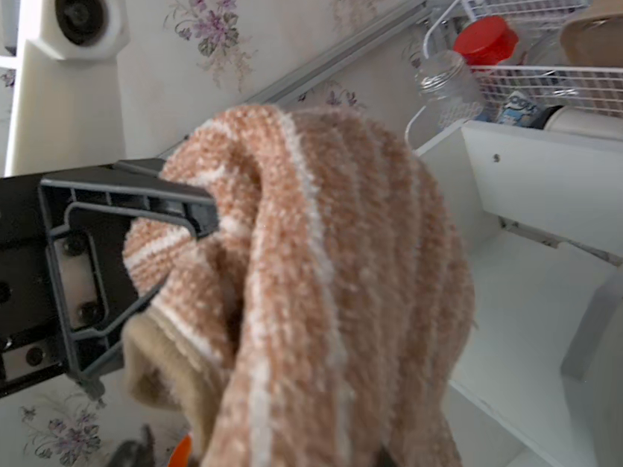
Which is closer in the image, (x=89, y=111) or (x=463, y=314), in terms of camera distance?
(x=463, y=314)

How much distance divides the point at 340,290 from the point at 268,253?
0.046 ft

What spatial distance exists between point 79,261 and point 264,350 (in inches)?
3.77

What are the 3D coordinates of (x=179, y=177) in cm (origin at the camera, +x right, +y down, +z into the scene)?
(-3.5, -1.4, 12.9)

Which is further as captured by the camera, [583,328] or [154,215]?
[583,328]

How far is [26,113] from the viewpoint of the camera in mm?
165

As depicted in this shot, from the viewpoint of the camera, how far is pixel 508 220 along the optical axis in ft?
1.690

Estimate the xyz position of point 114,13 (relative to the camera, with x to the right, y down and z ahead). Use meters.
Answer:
(-0.073, -0.076, 0.170)

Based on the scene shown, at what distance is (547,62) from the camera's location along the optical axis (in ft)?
1.894

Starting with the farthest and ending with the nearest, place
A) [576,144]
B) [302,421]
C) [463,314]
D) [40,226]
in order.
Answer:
1. [576,144]
2. [40,226]
3. [463,314]
4. [302,421]

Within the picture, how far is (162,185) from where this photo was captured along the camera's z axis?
130mm

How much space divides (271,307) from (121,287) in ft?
0.280

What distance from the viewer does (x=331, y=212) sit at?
0.096 meters

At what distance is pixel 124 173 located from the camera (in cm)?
14.7

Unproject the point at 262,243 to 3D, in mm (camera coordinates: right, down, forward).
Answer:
(-10, 1, 93)

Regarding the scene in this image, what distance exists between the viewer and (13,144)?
0.550ft

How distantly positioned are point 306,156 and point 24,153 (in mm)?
124

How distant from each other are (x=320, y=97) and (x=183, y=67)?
21.3 cm

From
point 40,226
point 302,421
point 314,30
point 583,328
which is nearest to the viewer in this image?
point 302,421

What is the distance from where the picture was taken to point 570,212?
420mm

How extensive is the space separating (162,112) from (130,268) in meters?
0.539

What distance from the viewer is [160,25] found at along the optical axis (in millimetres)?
608

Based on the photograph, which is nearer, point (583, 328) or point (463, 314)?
point (463, 314)
